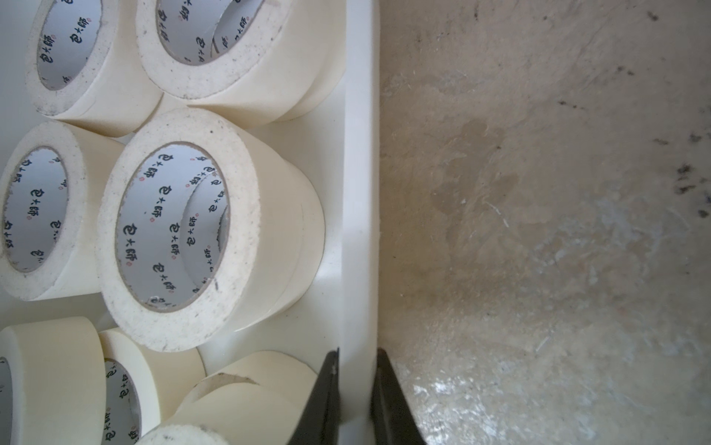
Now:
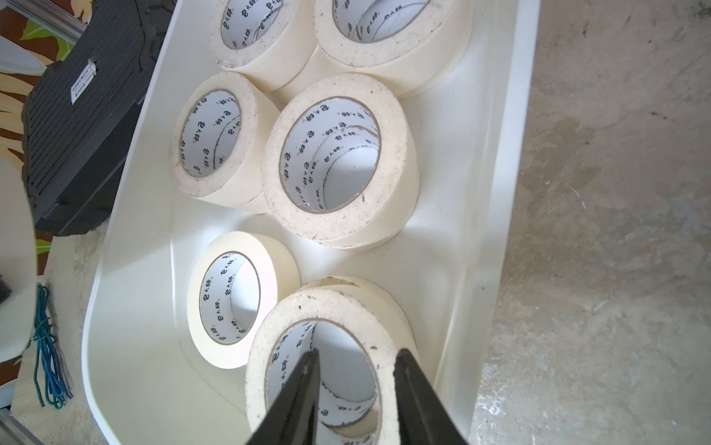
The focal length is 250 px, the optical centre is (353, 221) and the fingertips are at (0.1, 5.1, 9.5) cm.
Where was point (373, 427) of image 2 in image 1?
out of view
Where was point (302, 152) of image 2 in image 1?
[159, 215]
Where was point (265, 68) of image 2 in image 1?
[100, 109]
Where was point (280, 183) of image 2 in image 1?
[118, 273]
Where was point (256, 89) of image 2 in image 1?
[93, 138]
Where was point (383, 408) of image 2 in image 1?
out of view
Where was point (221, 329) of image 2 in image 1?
out of view
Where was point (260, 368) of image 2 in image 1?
out of view
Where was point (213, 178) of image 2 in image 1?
[42, 272]
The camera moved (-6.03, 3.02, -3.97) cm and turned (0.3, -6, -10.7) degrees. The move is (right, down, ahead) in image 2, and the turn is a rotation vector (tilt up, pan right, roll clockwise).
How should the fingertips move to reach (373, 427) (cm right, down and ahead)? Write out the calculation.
In image 1: out of view, so can't triangulate
Estimated depth ≈ 16.6 cm
Right of the camera ≈ 1.4 cm
Down from the camera ≈ 12.7 cm
Offset = (right, down, depth) - fingertips = (1.4, 12.7, 16.6) - (0.1, 5.1, 9.5) = (1.3, 7.6, 7.1) cm
Between the fingers? no
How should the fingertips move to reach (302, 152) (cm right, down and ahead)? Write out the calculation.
In image 1: (159, 215)
Lens distortion: small
Without the rotation = (159, 215) rotated by (-0.3, 6, 10.7) degrees = (202, 186)
Shift in x = 202 - 302 = -100 px
Pixels from centre = 202 - 353 = -151 px
Depth = (focal length × move right - pixels from centre × move ahead) / shift = (250 × (-6.03) - (-151) × (-3.97)) / (-100) = (-1507.5 - 599.47) / (-100) = -2106.97 / (-100) = 21.1 cm
Right of the camera ≈ -4.3 cm
Down from the camera ≈ -5.4 cm
Offset = (right, down, depth) - fingertips = (-4.3, -5.4, 21.1) - (0.1, 5.1, 9.5) = (-4.4, -10.5, 11.6) cm
Between the fingers? no
